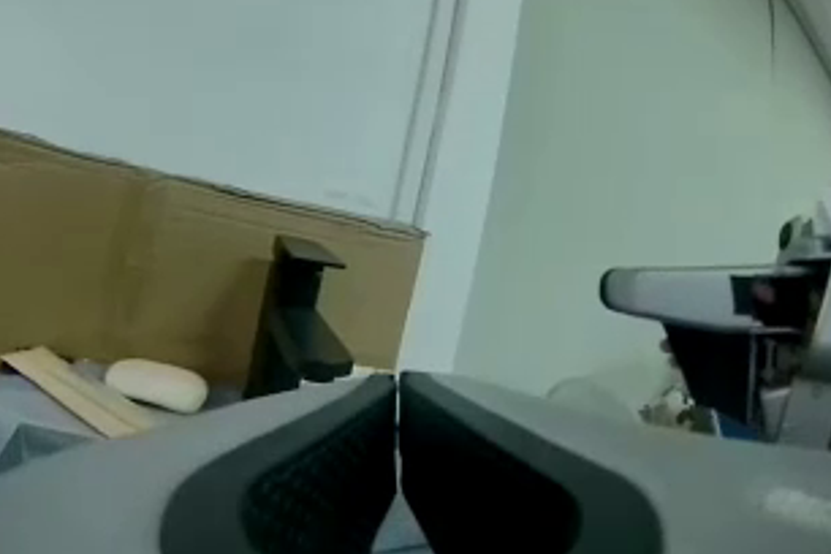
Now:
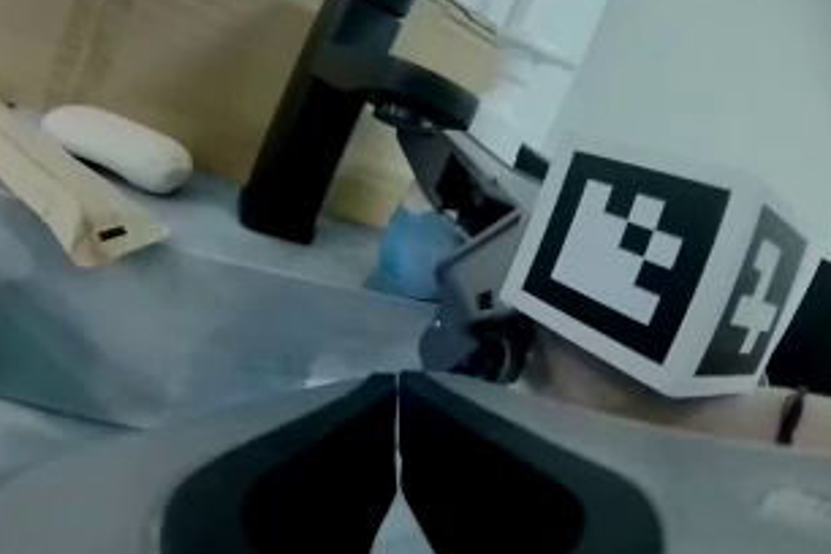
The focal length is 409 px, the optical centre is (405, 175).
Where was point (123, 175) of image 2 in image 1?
[166, 406]
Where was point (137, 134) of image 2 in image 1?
[169, 373]
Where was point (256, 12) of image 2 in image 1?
[231, 269]
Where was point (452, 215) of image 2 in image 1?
hidden
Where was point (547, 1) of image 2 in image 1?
[445, 190]
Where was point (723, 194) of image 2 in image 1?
moved
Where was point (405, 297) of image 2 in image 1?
hidden
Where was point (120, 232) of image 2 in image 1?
hidden
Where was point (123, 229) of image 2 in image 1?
hidden
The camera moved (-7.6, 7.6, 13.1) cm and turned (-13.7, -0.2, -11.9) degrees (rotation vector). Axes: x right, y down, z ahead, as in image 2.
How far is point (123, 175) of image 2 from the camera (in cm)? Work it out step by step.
In image 1: (166, 406)
Lens distortion: too large to triangulate
Depth ≈ 20.0 cm
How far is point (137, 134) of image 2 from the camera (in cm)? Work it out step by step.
In image 1: (169, 373)
Lens distortion: too large to triangulate
Depth ≈ 21.4 cm
